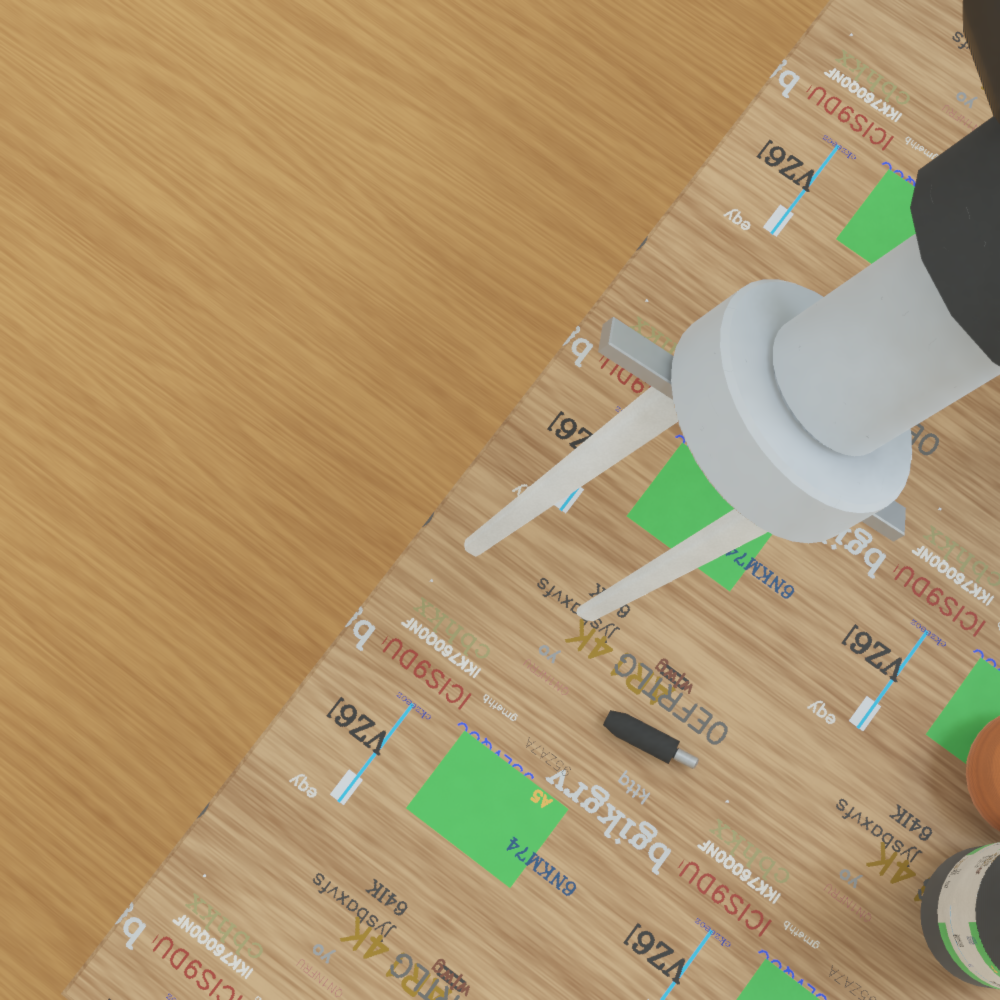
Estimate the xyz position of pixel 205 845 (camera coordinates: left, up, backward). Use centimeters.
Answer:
(12.8, -15.1, -90.2)

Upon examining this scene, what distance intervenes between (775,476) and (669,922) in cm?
34.1

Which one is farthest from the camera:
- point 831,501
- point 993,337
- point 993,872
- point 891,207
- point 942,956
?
point 891,207

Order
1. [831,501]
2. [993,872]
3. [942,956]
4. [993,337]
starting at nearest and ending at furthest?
[993,337] < [831,501] < [993,872] < [942,956]

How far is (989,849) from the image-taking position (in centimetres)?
81.9

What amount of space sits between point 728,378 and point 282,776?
37.4cm

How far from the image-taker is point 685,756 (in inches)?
35.35

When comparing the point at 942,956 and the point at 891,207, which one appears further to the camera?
the point at 891,207

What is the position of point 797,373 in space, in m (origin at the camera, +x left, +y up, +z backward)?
(-0.088, 0.037, -0.610)

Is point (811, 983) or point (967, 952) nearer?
point (967, 952)

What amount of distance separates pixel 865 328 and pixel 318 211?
1124 millimetres

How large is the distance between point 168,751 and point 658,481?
75.7cm

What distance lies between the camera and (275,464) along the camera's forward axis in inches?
64.14

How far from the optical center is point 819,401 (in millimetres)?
607

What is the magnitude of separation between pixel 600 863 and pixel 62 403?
2.864 ft

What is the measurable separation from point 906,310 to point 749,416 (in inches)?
2.22

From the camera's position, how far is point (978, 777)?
863mm

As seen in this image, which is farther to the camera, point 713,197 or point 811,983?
point 713,197

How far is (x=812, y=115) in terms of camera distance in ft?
3.166

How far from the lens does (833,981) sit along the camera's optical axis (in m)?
0.886

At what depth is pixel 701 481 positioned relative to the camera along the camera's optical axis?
0.931 m

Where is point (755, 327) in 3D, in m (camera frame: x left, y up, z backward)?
(-0.077, 0.052, -0.626)

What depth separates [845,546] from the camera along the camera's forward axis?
924 mm
